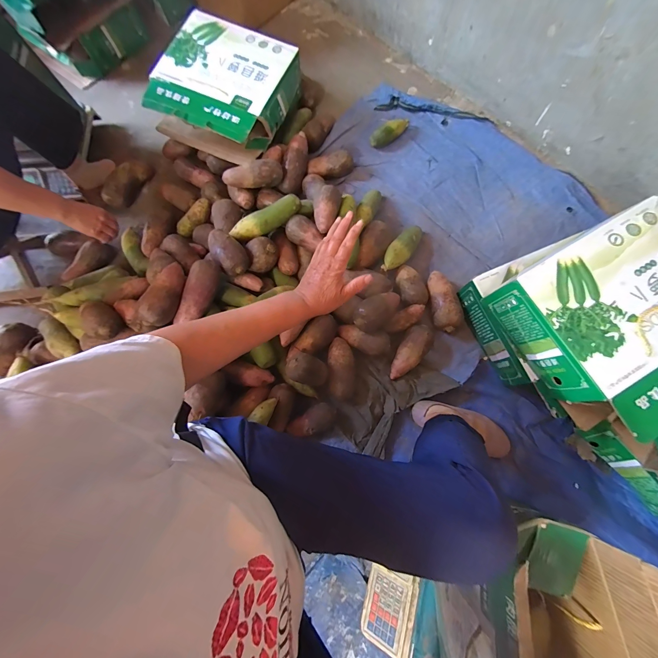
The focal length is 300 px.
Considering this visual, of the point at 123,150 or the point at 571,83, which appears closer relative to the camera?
the point at 571,83

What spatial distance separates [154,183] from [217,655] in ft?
3.870

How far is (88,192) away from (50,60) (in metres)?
0.674

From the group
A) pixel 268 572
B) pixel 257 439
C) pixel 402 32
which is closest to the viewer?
pixel 268 572

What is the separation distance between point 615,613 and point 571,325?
0.403m

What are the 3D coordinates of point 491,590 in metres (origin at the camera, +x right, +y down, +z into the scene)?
(0.204, 0.329, 0.375)

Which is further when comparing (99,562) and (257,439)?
(257,439)

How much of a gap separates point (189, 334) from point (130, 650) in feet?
0.832

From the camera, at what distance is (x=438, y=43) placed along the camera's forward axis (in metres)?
0.940

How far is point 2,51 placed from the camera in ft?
2.272

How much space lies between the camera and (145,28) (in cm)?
110.6

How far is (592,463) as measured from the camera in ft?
2.368

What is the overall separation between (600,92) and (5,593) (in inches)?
47.97

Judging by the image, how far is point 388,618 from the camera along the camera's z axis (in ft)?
1.999

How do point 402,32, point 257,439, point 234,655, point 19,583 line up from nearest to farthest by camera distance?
point 19,583 < point 234,655 < point 257,439 < point 402,32

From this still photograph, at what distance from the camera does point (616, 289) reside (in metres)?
0.543

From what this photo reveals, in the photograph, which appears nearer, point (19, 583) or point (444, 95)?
point (19, 583)

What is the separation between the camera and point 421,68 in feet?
3.379

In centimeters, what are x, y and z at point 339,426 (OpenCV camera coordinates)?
(2.8, 25.0, 76.1)

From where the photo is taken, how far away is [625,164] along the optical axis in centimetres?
78.7

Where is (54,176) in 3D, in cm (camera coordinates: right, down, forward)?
(-87.4, -48.7, 95.0)

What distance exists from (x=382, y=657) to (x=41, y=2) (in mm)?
1908

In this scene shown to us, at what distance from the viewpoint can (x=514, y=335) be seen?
0.639 meters
